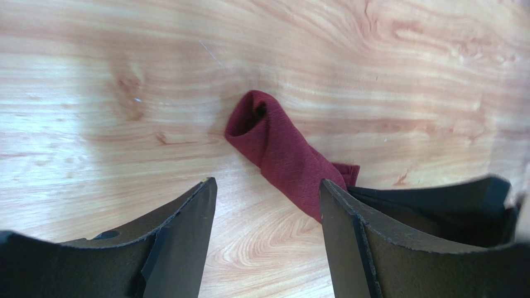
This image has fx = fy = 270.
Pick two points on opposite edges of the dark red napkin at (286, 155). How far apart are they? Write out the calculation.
Physical size ≈ 4.1 cm
Edge pixels: (267, 179), (302, 136)
Apparent size = √((302 − 267)² + (179 − 136)²) = 55 px
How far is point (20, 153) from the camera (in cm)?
13.4
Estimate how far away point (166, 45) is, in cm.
16.0
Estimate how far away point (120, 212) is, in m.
0.162
